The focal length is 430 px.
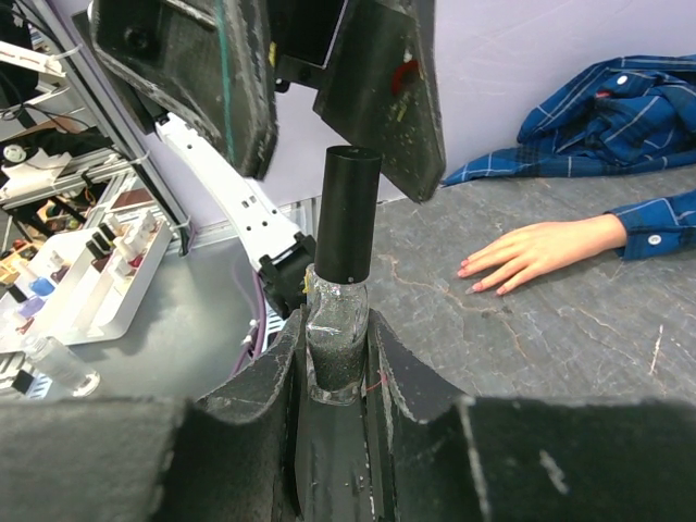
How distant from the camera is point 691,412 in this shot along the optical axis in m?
0.035

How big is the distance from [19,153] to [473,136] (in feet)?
4.002

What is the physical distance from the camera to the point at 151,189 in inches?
29.27

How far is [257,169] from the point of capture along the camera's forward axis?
0.091 m

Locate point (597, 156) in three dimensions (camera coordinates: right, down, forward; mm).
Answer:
(388, -164, 650)

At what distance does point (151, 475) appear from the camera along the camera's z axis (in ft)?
0.102

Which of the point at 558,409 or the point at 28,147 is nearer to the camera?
the point at 558,409

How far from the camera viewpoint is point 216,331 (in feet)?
2.063

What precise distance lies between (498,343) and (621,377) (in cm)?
12.5

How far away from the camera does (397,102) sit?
0.134 metres

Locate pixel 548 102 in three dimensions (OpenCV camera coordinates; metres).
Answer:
(0.328, -0.258, 0.683)

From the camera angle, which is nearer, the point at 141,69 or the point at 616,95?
the point at 141,69

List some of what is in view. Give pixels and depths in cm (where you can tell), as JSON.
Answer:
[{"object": "tall black cap", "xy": [348, 211], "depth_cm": 10.8}, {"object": "small glass polish bottle", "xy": [337, 337]}]

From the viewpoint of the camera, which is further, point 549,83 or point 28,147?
point 28,147

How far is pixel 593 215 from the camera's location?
0.599m

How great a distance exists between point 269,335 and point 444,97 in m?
0.474

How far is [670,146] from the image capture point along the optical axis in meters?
0.616

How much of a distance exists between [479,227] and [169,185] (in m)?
0.539
